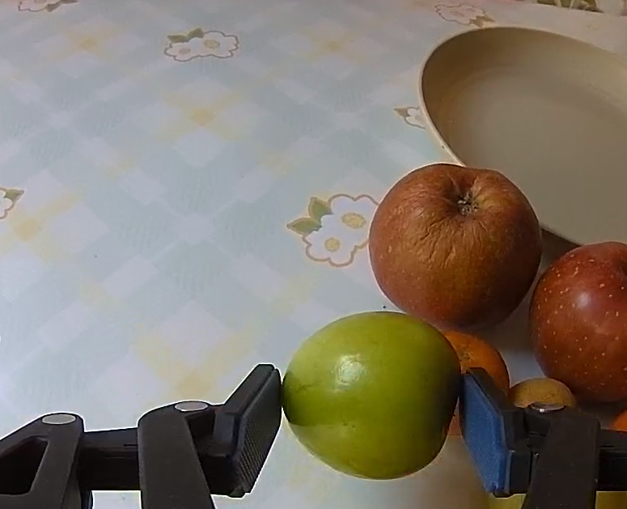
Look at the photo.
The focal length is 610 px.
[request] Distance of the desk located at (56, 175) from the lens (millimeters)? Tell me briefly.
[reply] The desk located at (56, 175) has a depth from the camera of 271 mm.
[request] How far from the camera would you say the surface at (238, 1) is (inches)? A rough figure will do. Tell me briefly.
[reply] The camera sees the surface at (238, 1) at a depth of 15 in.
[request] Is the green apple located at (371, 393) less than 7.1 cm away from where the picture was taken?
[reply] no
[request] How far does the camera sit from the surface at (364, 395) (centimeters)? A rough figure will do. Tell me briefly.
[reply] Looking through the camera, the surface at (364, 395) is about 13 cm away.
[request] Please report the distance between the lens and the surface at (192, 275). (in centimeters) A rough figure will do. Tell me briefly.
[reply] The z-distance from the camera to the surface at (192, 275) is 24 cm.
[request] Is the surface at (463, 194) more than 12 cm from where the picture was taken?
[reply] yes
